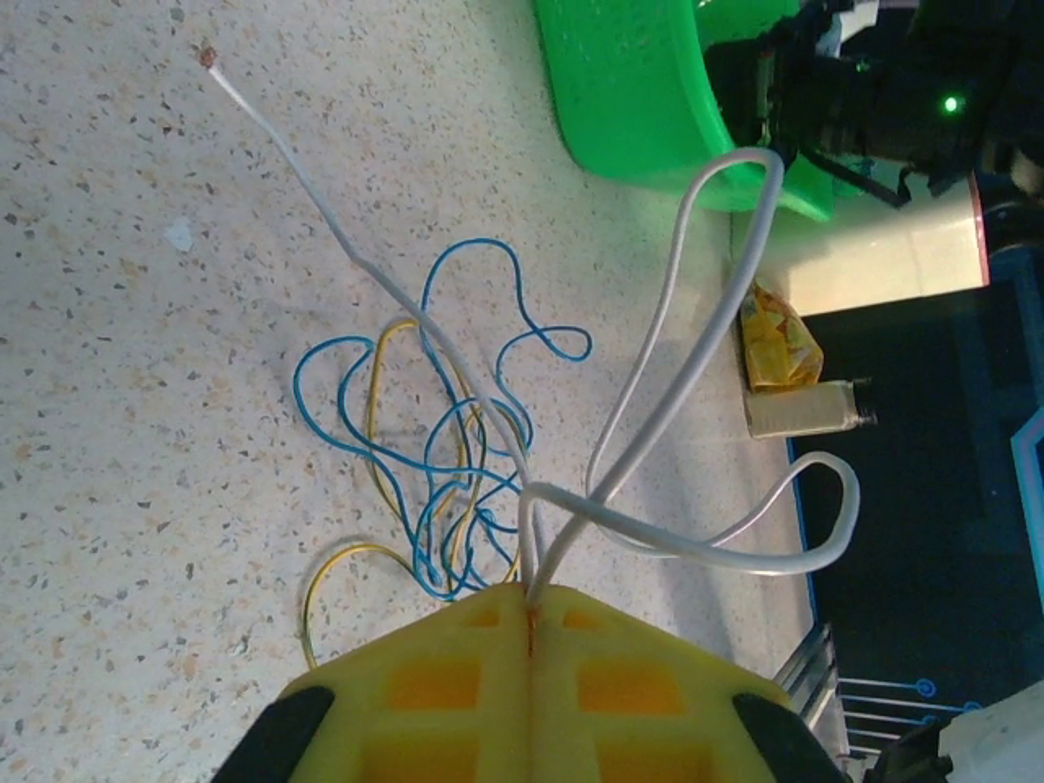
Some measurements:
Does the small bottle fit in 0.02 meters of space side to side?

No.

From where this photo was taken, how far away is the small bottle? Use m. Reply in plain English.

0.541 meters.

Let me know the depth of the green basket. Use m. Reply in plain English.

Approximately 0.323 meters.

